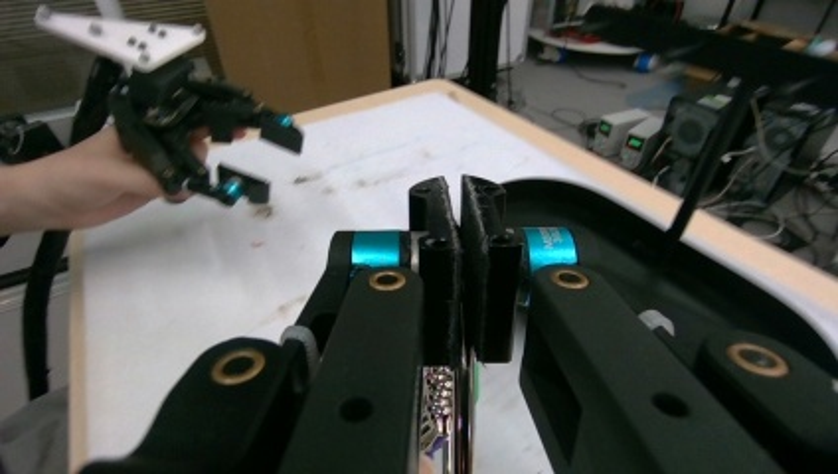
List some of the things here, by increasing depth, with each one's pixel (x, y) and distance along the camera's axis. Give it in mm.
- black plastic tray: [698, 295], 352 mm
- brown cardboard box: [293, 56], 1782 mm

